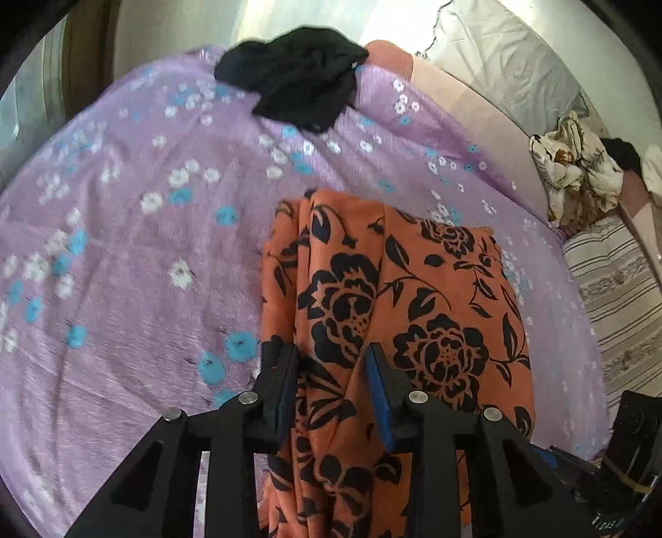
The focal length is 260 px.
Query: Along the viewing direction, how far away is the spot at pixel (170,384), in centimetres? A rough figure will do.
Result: 12 centimetres.
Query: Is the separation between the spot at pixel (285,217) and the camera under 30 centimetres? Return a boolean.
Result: True
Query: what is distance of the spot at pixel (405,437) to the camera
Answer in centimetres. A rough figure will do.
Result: 7 centimetres.
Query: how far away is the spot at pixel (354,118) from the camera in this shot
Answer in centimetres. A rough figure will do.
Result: 40 centimetres.
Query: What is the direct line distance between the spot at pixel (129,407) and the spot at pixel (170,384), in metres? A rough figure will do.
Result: 0.03 metres.
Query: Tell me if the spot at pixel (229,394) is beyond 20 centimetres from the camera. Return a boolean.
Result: False
